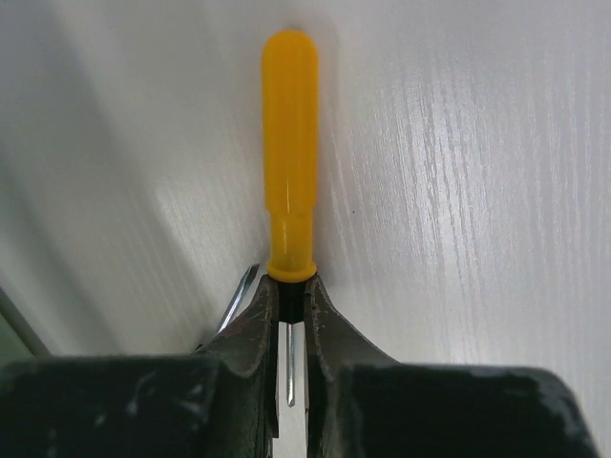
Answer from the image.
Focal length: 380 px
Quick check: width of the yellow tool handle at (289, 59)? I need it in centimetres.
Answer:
Looks like 1.7 centimetres.
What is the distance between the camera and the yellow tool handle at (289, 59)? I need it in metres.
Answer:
0.111 metres, roughly.
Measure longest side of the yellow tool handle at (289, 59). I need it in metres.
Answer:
It comes to about 0.082 metres.
